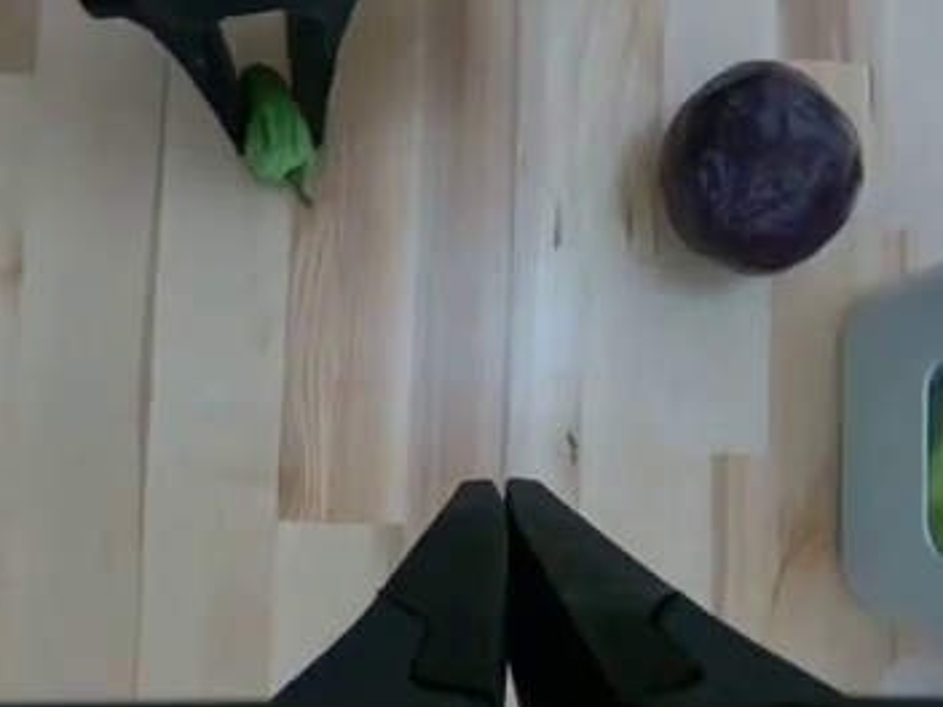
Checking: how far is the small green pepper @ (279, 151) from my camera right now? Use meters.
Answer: Roughly 0.281 meters from the viewpoint.
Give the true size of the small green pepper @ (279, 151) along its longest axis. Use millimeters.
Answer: I'd guess 36 millimeters.
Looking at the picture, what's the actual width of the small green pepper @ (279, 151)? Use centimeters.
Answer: 2.1 centimeters or so.
